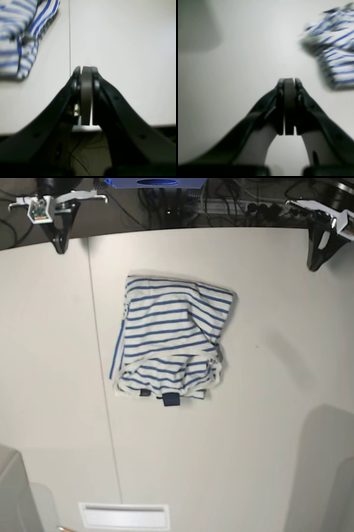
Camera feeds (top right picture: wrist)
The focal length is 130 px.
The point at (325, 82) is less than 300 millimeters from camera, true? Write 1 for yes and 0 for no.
1
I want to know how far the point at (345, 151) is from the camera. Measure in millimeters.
50 millimeters.
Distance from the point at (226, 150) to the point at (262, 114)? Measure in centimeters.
2.7 centimeters.
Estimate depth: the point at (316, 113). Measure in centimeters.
7.4 centimeters.
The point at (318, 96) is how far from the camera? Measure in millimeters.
218 millimeters.
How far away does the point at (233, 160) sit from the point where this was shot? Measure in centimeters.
5.4 centimeters.
